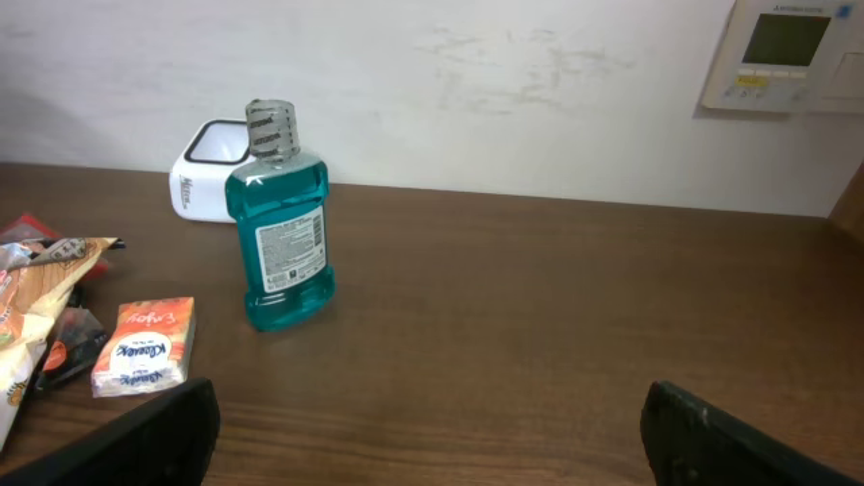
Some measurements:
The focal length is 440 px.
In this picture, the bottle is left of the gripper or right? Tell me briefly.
From the hand's current position, the bottle is to the left.
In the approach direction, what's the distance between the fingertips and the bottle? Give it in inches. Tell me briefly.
The approach depth from the fingertips to the bottle is about 8.7 in.
